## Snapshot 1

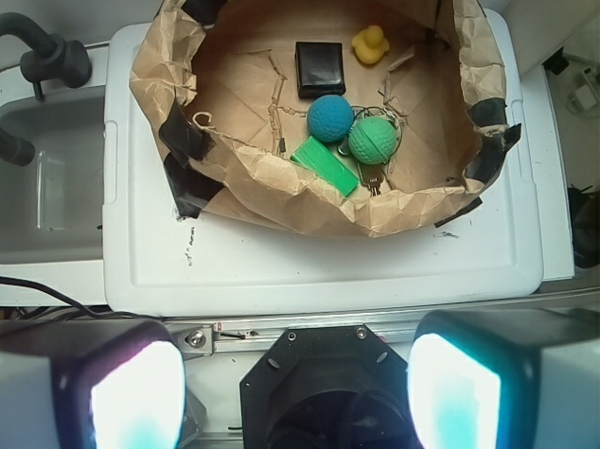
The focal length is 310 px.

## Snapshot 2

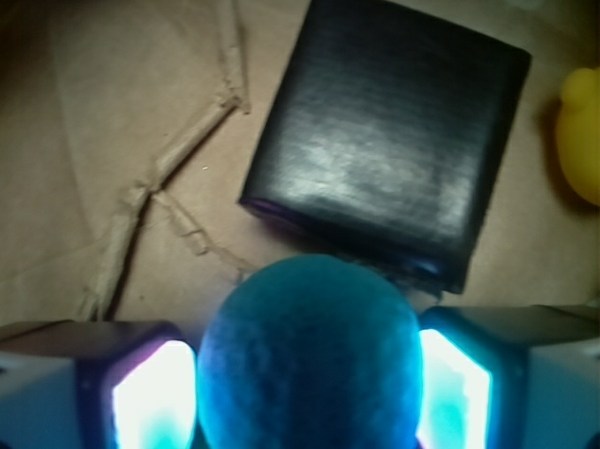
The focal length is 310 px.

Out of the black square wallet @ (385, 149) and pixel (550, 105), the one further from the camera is pixel (550, 105).
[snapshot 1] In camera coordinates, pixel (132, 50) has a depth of 12.9 inches.
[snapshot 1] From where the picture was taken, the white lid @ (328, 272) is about 11.8 inches away.
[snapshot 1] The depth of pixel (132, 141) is 12.4 inches.
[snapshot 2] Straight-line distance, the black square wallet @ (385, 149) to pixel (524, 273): 2.3 inches.
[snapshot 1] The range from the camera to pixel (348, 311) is 11.8 inches.
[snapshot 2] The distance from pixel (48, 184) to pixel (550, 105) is 6.4 inches.
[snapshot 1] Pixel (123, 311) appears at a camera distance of 11.7 inches.
